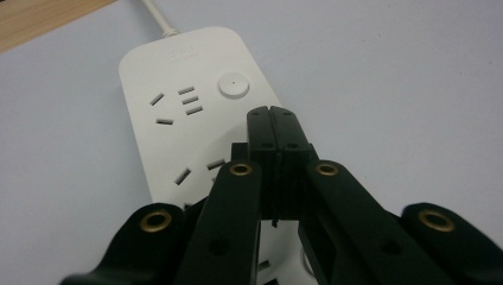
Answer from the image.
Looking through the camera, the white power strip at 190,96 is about 126 millimetres away.
